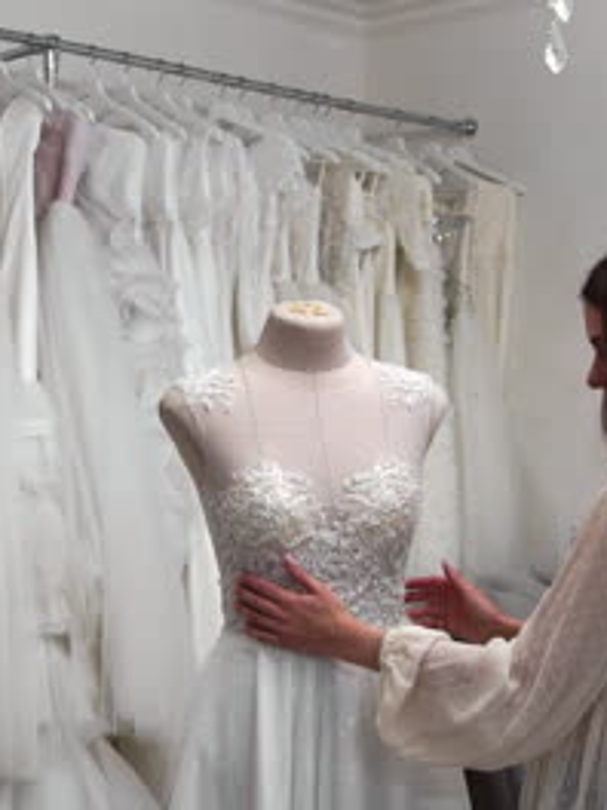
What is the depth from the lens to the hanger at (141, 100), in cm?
293.6
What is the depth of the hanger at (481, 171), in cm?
377.7
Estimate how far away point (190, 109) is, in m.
2.992
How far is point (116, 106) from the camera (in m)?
2.909
